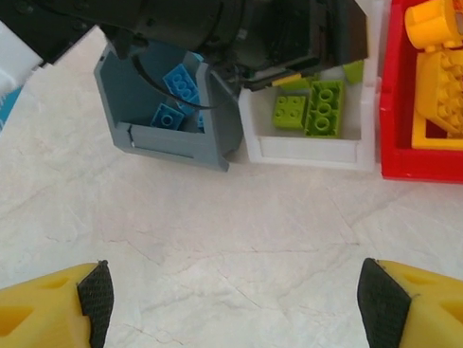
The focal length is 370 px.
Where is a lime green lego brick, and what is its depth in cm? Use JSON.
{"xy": [324, 116], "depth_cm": 36.6}
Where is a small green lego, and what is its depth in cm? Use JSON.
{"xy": [353, 72], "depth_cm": 37.4}
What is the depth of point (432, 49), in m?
0.324
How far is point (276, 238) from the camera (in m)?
0.361
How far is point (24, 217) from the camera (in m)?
0.536
